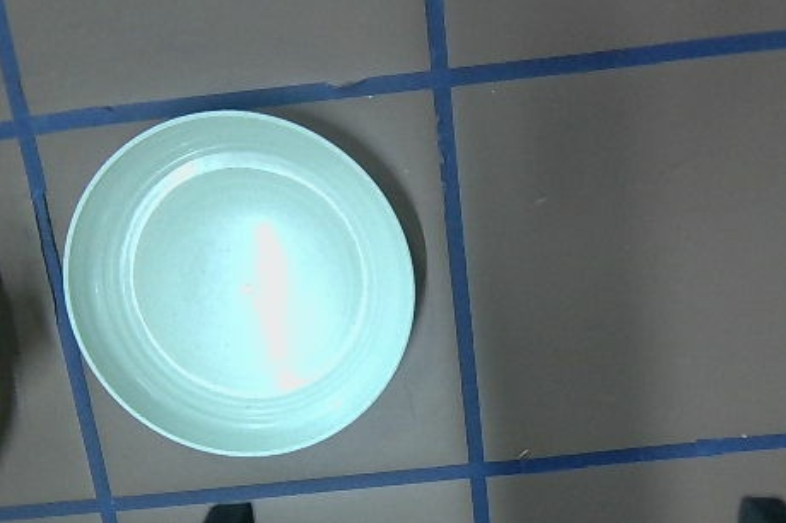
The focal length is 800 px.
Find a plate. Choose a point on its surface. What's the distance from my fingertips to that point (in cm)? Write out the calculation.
Where the fingertips would meet: at (495, 516), depth ≈ 15.9 cm
Plate: at (240, 289), depth ≈ 46.8 cm
Ahead = object depth - fingertip depth = 46.8 - 15.9 = 30.9 cm
Right of the fingertips ≈ -12.7 cm
Down from the fingertips ≈ -5.7 cm
Distance = √(ahead² + right² + down²) = √(30.9² + (-12.7)² + (-5.7)²) = 33.9 cm
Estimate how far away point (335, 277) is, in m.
0.46
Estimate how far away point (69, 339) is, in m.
0.48
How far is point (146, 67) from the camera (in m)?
0.44
